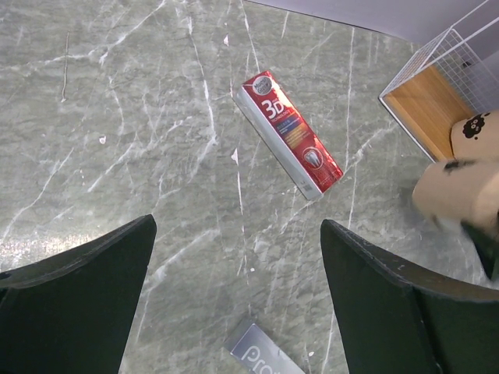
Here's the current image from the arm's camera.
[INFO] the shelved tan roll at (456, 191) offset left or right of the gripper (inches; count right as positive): 11
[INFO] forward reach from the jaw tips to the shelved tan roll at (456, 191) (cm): 18
